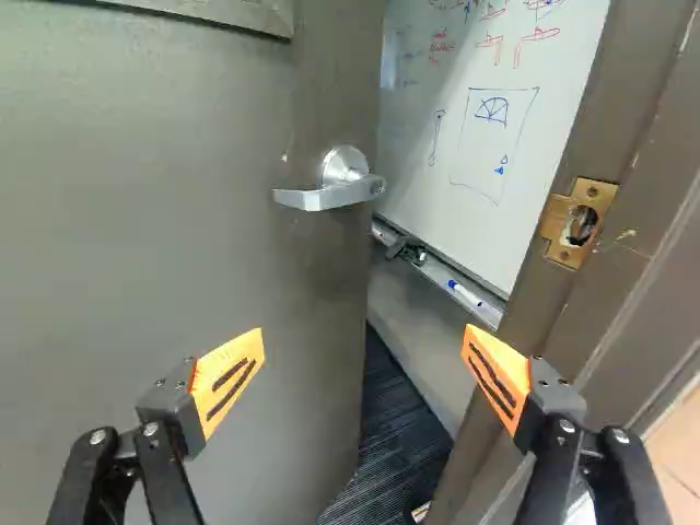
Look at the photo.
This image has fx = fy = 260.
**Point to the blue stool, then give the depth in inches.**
Not visible

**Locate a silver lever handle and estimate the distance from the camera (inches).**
x=328, y=198, 11.8 in

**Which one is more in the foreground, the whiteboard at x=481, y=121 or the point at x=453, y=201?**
The whiteboard at x=481, y=121

